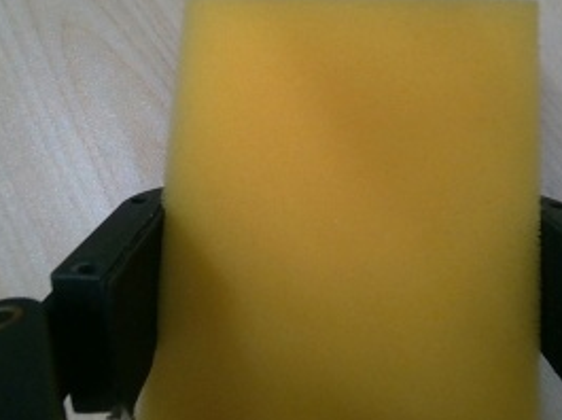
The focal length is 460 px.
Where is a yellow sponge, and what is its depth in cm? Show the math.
Position in the image: (348, 281)
Endpoints: (168, 214), (535, 214)
Span in pixels = 535 - 168 = 367 px
True span ≈ 6.6 cm
Distance = focal length × true span / span in pixels = 460 × 6.6 / 367 = 8.3 cm
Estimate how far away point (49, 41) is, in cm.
13.2
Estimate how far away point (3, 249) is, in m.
0.122
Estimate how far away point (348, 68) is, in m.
0.082
